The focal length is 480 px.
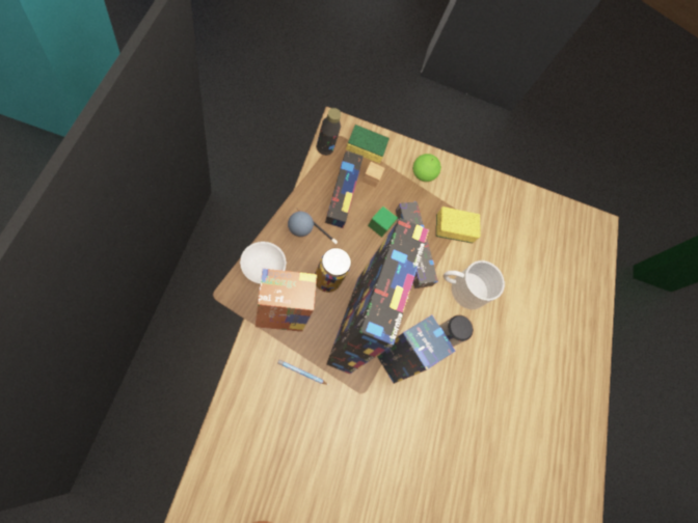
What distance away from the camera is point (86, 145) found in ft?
2.750

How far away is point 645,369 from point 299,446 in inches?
65.94

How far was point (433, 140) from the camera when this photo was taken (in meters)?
2.156

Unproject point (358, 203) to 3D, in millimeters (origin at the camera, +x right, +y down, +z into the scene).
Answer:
(23, -137, 1136)

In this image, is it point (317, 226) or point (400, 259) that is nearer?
point (400, 259)

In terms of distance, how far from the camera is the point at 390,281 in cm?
74.2

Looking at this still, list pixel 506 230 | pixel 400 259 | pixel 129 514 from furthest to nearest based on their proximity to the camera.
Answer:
pixel 129 514 > pixel 506 230 > pixel 400 259

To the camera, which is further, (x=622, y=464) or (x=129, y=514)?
(x=622, y=464)

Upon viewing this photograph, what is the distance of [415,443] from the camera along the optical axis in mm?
966

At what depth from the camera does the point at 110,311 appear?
4.025 feet

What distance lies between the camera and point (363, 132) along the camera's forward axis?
1.171 meters

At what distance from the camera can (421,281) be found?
1055 mm

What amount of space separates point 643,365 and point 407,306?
144.0cm

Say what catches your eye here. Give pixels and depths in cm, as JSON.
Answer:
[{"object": "jar", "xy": [332, 270], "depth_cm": 93.9}, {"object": "box", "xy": [415, 351], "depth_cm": 82.9}, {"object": "bowl", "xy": [262, 258], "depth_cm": 103.3}, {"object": "sponge", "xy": [367, 143], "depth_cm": 116.2}]

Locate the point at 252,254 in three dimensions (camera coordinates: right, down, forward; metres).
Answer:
(-0.206, -0.015, 1.028)

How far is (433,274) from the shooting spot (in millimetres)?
1068

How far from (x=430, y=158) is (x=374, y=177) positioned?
14.6cm

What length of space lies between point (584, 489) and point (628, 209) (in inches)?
65.41
